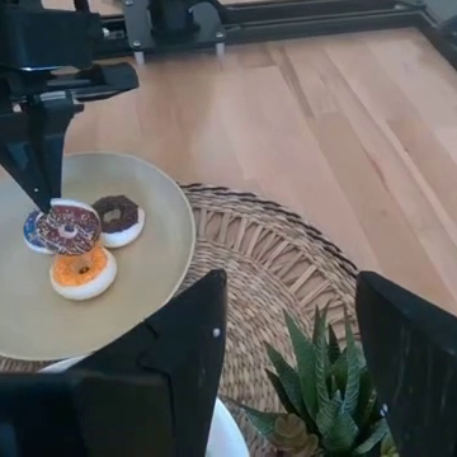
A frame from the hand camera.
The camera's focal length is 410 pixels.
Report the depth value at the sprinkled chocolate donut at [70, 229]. 326mm
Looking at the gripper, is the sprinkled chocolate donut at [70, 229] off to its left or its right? left
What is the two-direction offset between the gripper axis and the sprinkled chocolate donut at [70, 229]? left by 158mm; down by 60mm
